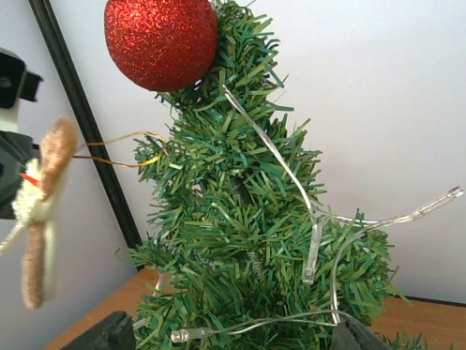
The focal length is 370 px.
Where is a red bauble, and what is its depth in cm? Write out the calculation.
Pixel: (159, 22)
Opposite edges: (105, 36), (217, 36)
Size in pixels = 217 - 105 = 112 px
True size: about 4.6 cm
Depth = focal length * true size / size in pixels = 370 * 4.6 / 112 = 15.2 cm
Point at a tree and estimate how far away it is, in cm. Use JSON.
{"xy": [230, 241], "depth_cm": 21.7}
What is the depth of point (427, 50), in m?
0.455
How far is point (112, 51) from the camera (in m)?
0.153
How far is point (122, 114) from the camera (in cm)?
80.2
